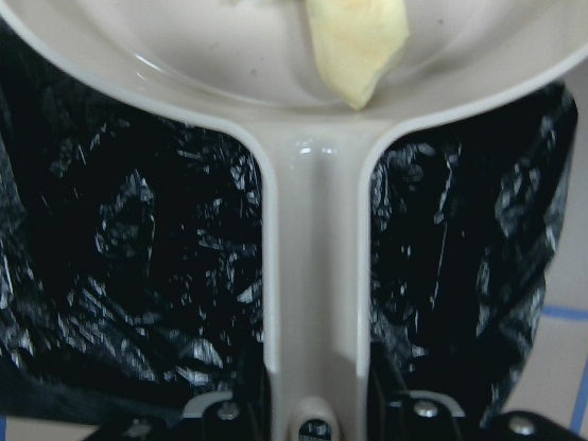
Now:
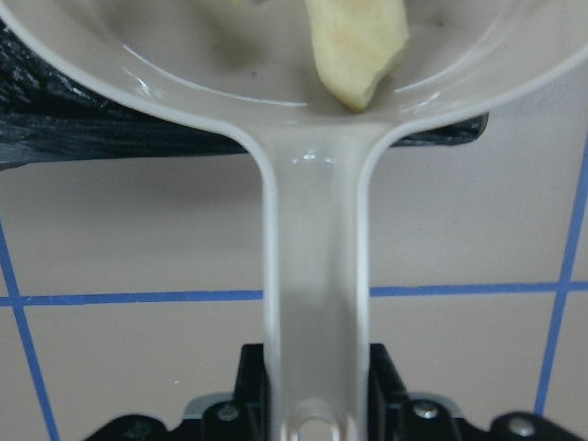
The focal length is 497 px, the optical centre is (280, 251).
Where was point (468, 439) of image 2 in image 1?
on the gripper
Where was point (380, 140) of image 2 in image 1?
moved
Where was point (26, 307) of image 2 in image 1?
out of view
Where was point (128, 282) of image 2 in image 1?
out of view
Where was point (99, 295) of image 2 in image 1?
out of view
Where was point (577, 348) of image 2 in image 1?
out of view
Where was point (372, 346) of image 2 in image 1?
on the gripper
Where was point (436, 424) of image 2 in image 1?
on the gripper
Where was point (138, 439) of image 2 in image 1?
on the gripper
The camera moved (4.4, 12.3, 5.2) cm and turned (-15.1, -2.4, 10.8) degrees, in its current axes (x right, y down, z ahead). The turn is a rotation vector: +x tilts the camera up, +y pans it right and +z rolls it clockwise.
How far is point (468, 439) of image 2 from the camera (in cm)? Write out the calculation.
Match in image 1: it moves with the camera, so can't triangulate
Estimated depth ≈ 10.0 cm
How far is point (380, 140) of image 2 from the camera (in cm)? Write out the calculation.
Match in image 1: it moved, so can't triangulate
Estimated depth ≈ 14.3 cm
